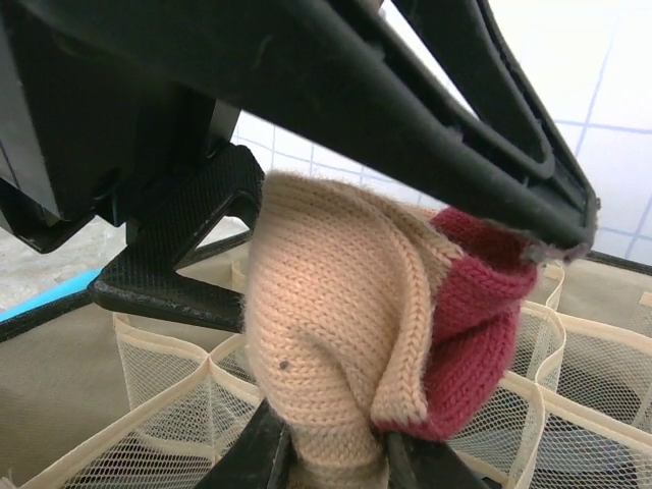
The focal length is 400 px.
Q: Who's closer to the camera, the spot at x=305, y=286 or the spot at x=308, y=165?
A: spot at x=305, y=286
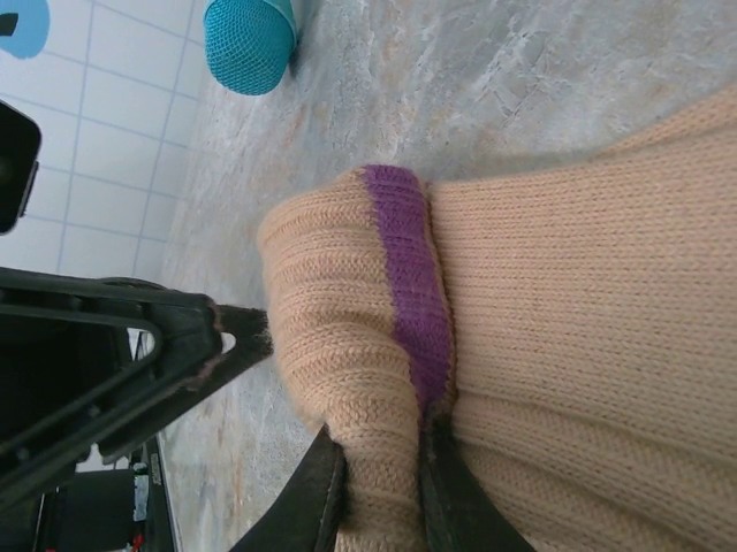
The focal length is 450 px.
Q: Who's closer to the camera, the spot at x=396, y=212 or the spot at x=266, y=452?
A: spot at x=396, y=212
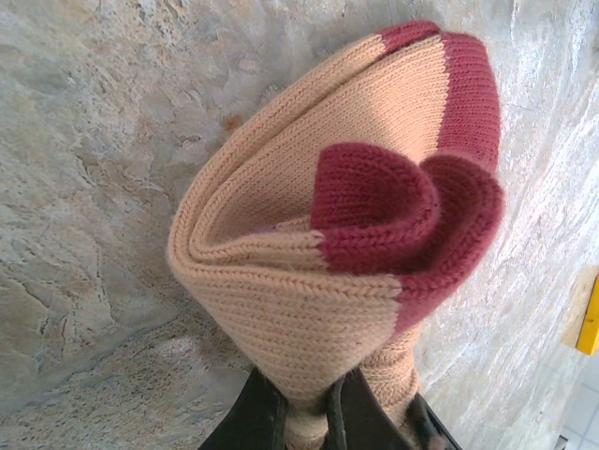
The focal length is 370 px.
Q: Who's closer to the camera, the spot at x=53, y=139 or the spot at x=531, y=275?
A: spot at x=53, y=139
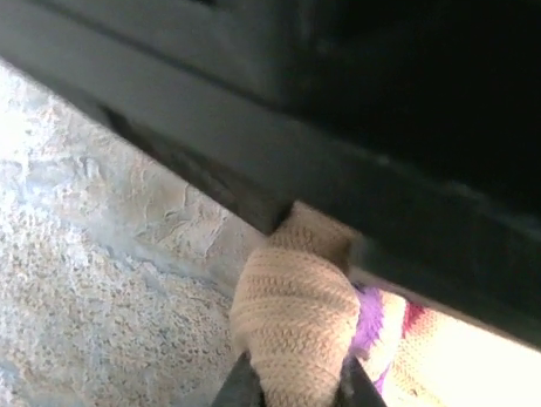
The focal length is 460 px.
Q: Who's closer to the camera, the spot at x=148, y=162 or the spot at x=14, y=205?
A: spot at x=14, y=205
